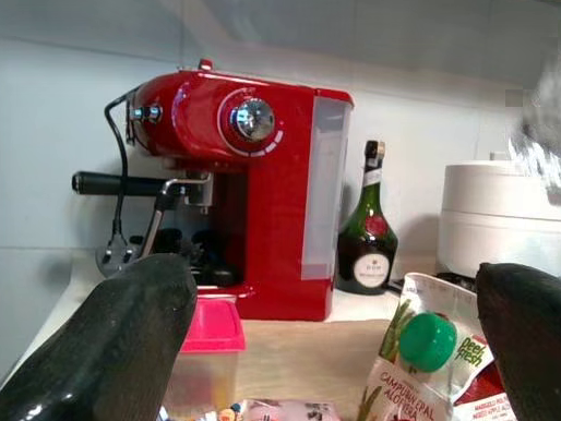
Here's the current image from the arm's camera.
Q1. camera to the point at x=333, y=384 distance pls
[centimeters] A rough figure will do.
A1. around 36 centimeters

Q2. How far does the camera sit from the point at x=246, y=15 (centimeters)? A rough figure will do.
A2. around 70 centimeters

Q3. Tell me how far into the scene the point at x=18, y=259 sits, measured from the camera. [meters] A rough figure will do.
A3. around 0.62 meters

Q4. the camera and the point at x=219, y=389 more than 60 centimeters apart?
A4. no

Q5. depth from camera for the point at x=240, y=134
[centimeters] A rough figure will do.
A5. around 48 centimeters

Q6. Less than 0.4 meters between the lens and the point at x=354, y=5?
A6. no

